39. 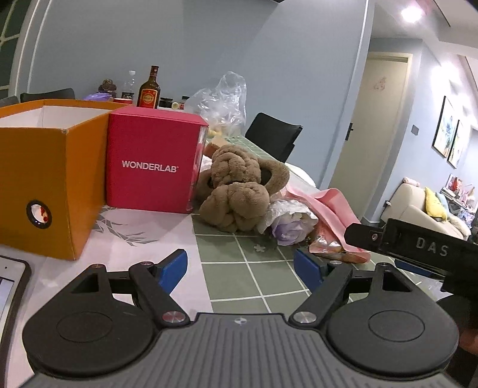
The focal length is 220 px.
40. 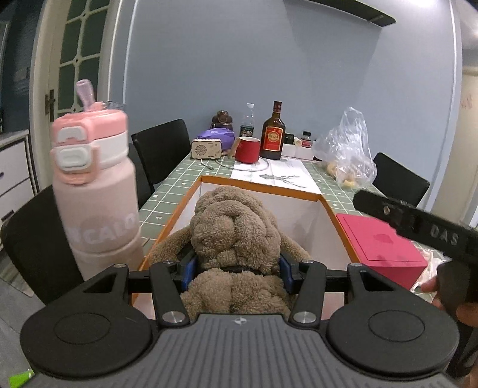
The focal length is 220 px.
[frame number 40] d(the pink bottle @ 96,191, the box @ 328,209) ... 30 cm.
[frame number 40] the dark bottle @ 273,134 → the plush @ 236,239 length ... 84 cm.
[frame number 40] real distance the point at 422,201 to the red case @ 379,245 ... 150 cm.
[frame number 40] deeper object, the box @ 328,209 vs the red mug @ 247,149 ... The red mug.
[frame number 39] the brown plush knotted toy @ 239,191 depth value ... 25 cm.
